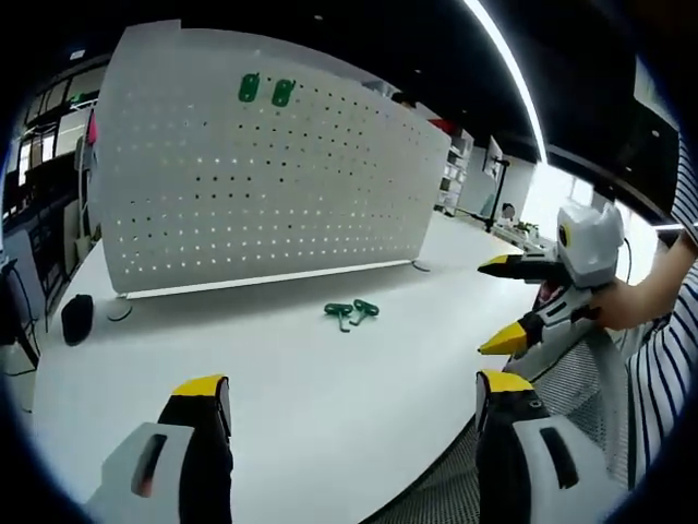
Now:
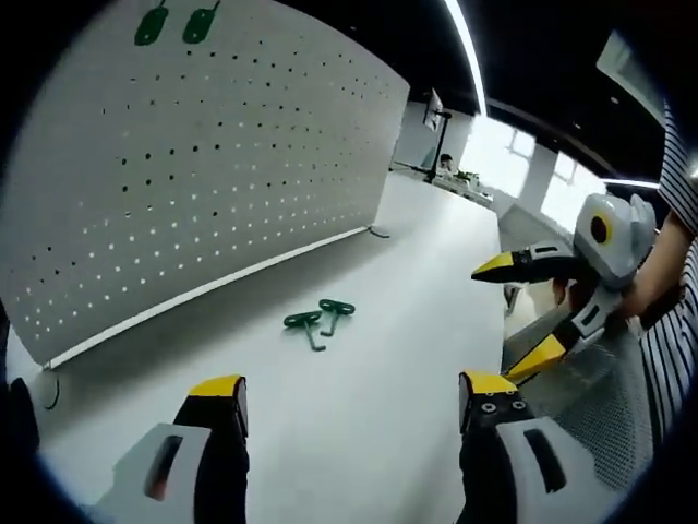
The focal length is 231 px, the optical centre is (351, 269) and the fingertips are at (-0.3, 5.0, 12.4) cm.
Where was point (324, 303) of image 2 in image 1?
[357, 302]
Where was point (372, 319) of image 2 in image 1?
[394, 323]
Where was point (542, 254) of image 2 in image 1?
[531, 258]
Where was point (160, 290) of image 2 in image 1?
[225, 272]
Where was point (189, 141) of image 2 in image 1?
[266, 173]
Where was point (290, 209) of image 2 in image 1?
[344, 233]
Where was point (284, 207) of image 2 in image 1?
[339, 232]
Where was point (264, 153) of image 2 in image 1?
[326, 190]
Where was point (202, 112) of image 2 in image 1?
[280, 156]
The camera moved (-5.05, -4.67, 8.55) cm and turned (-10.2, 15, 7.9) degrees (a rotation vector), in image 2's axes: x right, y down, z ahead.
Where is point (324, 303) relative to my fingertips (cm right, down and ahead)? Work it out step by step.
In image 1: (357, 302)
Lens distortion: small
With the camera's turn undone = (357, 302) rotated by (10.2, -15, -7.9) degrees = (298, 264)
Disparity in y = 264 - 303 = -39 px
Pixels from centre = 264 - 269 = -5 px
Depth = (focal length * move down - pixels from centre * move ahead) / disparity = (231 * (-4.67) - (-5) * 8.55) / (-39) = (-1078.77 - (-42.75)) / (-39) = -1036.02 / (-39) = 26.6 cm
Right of the camera = (x - centre x) * depth / focal length = (324 - 351) * 26.6 / 231 = -3.1 cm
Down from the camera = (y - centre y) * depth / focal length = (303 - 269) * 26.6 / 231 = 3.9 cm
Offset = (right, down, depth) - fingertips = (-3.1, 3.9, 26.6) - (-0.3, 5.0, 12.4) = (-2.8, -1.1, 14.2) cm
Between the fingers? no
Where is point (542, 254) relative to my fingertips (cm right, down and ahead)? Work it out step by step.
In image 1: (531, 258)
Lens distortion: too large to triangulate
Depth: about 17.3 cm
Right of the camera: about 19.3 cm
Down from the camera: about -1.4 cm
Offset = (right, down, depth) - fingertips = (19.3, -1.4, 17.3) - (-0.3, 5.0, 12.4) = (19.6, -6.4, 4.9) cm
Between the fingers? no
